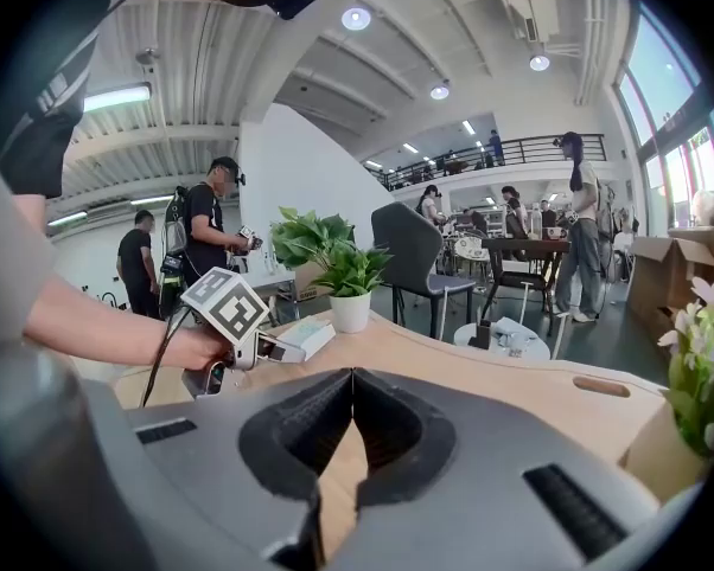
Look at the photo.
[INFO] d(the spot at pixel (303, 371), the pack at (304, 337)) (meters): 0.07
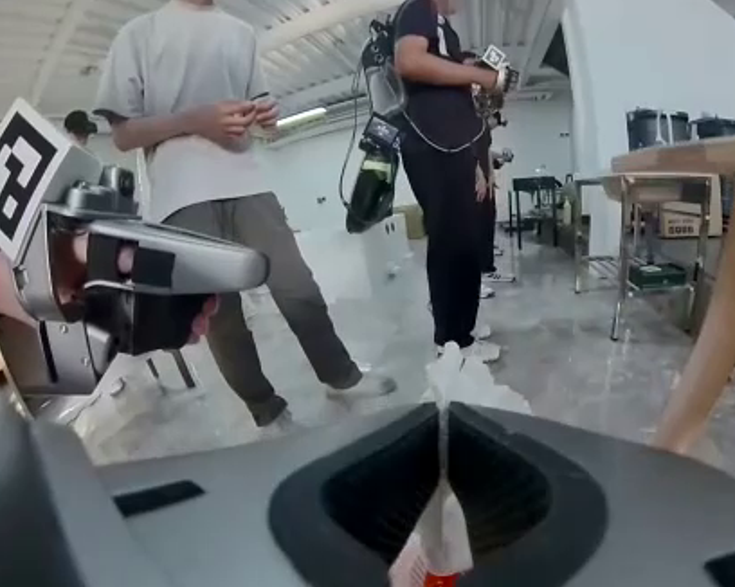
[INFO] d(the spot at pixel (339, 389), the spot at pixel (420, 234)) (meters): 4.13
